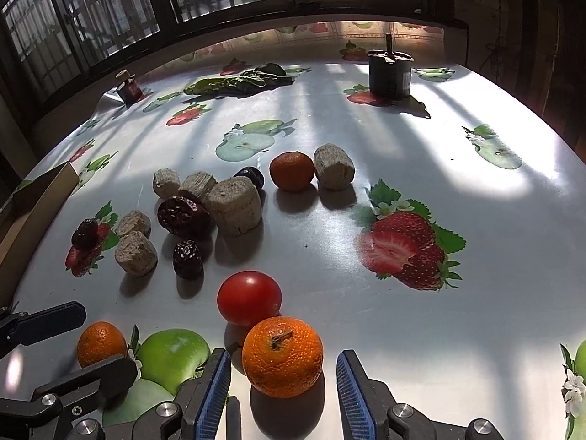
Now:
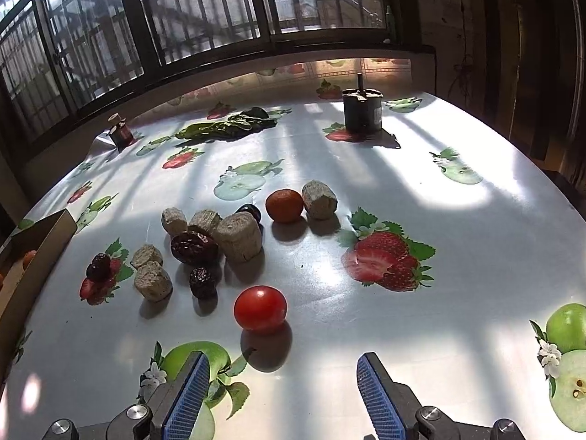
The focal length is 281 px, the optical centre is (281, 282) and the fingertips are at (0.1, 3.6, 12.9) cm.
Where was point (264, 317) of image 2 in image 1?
[252, 310]
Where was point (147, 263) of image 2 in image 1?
[130, 232]
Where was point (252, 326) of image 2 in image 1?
[237, 320]
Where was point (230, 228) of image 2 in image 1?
[223, 195]
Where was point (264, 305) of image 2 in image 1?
[253, 295]
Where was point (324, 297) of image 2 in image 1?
[328, 288]
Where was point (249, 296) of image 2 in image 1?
[237, 283]
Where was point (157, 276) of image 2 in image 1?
[139, 249]
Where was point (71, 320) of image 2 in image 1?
[54, 291]
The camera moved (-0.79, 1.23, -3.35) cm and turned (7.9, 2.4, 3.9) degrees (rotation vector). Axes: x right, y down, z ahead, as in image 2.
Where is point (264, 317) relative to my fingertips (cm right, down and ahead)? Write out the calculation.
In image 1: (252, 310)
Lens distortion: small
With the camera's turn undone = (252, 310) rotated by (-7.9, -2.4, -3.9) degrees = (243, 353)
Shift in y = 353 − 317 = 36 px
Pixels from centre = 353 − 282 = 71 px
Depth = (focal length × move down − pixels from centre × move ahead) ÷ shift = (281 × 1.23 − 71 × (-3.35)) ÷ 36 = (345.63 − (-237.85)) ÷ 36 = 583.48 ÷ 36 = 16.2 cm
Right of the camera = (x − centre x) × depth ÷ focal length = (264 − 281) × 16.2 ÷ 281 = -1.0 cm
Down from the camera = (y − centre y) × depth ÷ focal length = (317 − 282) × 16.2 ÷ 281 = 2.0 cm
Offset = (right, down, depth) − fingertips = (-1.0, 2.0, 16.2) − (0.1, 3.6, 12.9) = (-1.1, -1.6, 3.3) cm
Between the fingers? no
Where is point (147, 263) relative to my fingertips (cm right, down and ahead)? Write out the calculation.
In image 1: (130, 232)
Lens distortion: too large to triangulate
Estimated depth ≈ 20.9 cm
Right of the camera ≈ -10.9 cm
Down from the camera ≈ -1.6 cm
Offset = (right, down, depth) − fingertips = (-10.9, -1.6, 20.9) − (0.1, 3.6, 12.9) = (-11.0, -5.2, 8.0) cm
Between the fingers? no
